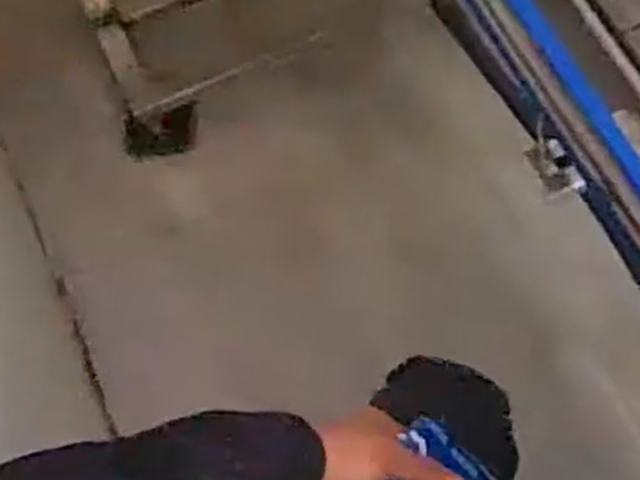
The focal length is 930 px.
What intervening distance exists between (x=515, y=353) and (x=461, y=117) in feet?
1.454

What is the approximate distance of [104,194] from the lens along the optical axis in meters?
1.848

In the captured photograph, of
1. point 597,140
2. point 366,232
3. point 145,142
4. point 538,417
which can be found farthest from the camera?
point 366,232

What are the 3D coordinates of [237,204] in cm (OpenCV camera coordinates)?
(-16.3, -7.0, 187.8)

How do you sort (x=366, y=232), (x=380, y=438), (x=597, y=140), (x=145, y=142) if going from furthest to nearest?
(x=366, y=232) → (x=145, y=142) → (x=380, y=438) → (x=597, y=140)

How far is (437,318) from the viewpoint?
1.800 metres

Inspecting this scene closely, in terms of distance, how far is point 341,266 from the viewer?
1871mm

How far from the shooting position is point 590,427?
5.220 ft

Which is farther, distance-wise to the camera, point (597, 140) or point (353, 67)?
point (353, 67)

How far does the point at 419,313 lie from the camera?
1818mm

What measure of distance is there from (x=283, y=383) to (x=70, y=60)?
745 millimetres

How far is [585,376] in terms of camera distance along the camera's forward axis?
1608mm

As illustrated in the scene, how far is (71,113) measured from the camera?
1788 millimetres

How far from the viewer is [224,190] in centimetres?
187.1

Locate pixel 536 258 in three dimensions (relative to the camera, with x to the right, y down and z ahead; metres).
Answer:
(0.391, 0.032, 1.666)

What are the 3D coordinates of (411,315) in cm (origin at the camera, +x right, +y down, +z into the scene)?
(17.9, 14.9, 182.7)

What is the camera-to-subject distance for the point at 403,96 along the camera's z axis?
5.712 ft

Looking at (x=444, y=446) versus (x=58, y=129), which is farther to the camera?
(x=58, y=129)

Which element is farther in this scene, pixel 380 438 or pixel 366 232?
pixel 366 232

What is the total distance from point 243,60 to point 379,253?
1.480ft

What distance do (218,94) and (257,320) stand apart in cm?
45.9

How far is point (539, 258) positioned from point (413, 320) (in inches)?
11.57

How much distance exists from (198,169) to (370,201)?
0.343 metres
